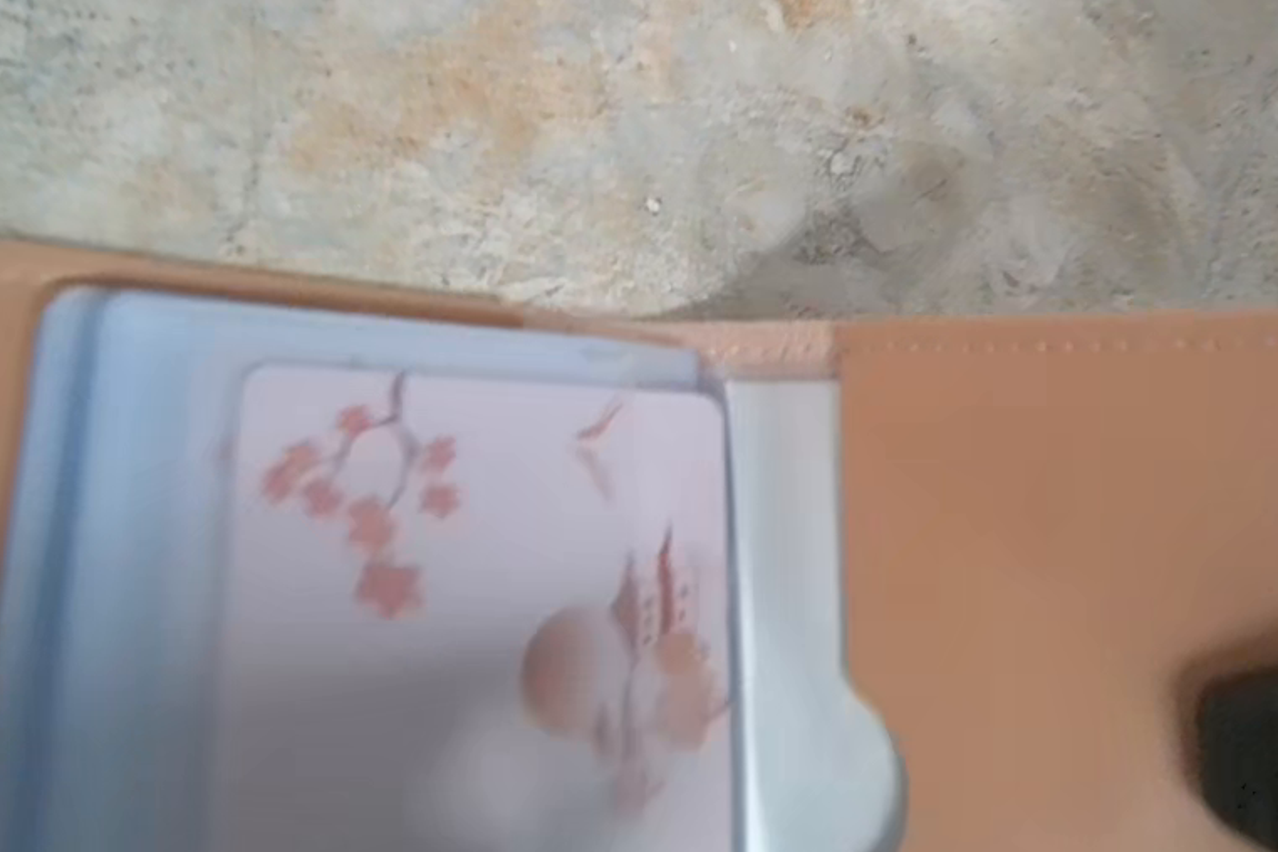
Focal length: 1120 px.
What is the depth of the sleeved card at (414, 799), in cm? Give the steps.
Physical size ~ 5.0 cm
Opposite edges: (207, 799), (733, 799)
Apparent size = 733 - 207 = 526 px
Distance = focal length * physical size / apparent size = 1120 * 5.0 / 526 = 10.6 cm
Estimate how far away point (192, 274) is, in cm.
11.1
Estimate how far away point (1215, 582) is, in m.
0.122
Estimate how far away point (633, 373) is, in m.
0.122
